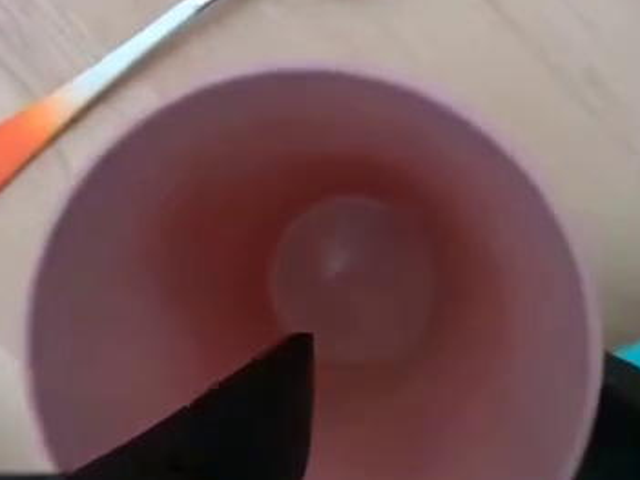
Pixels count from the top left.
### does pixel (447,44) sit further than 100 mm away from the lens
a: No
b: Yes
b: Yes

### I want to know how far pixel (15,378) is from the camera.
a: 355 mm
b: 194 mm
b: 194 mm

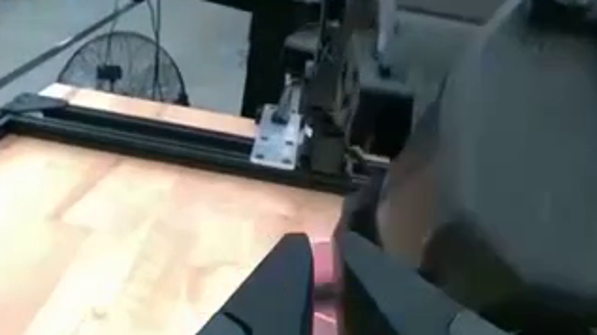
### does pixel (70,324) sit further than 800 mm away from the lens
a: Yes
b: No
b: No

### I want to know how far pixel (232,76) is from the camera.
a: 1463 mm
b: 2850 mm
b: 2850 mm

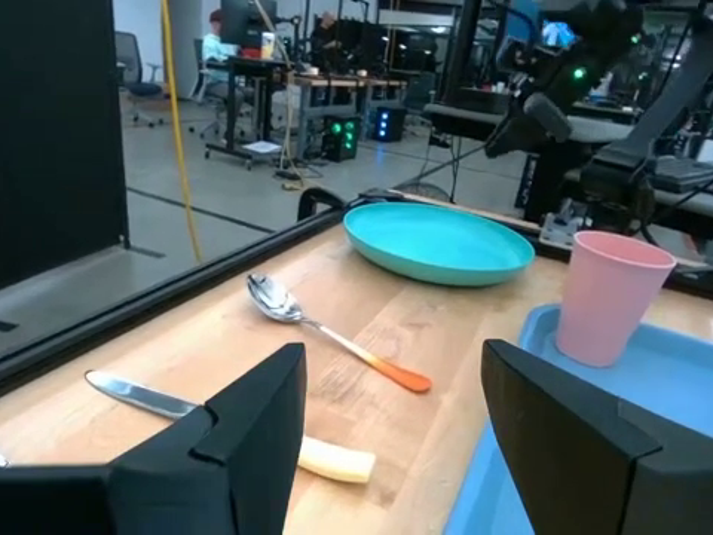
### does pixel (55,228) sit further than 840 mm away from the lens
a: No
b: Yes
b: Yes

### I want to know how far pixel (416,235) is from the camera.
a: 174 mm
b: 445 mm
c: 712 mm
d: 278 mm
c: 712 mm

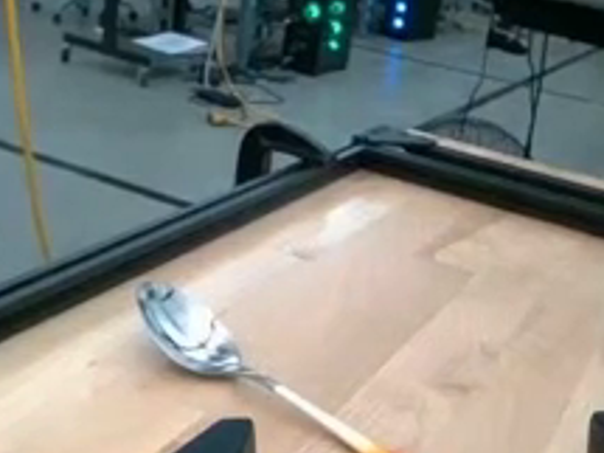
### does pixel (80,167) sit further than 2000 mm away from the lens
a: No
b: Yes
b: Yes

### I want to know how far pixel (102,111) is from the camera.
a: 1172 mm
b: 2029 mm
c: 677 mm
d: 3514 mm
d: 3514 mm

